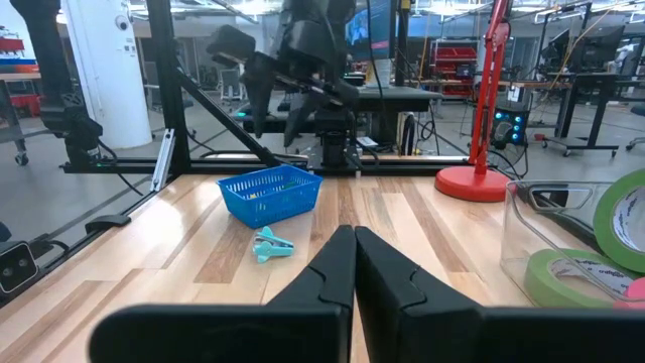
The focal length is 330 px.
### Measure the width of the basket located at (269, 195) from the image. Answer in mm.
I'd say 157 millimeters.

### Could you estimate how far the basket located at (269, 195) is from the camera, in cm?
Depth: 49.9 centimeters.

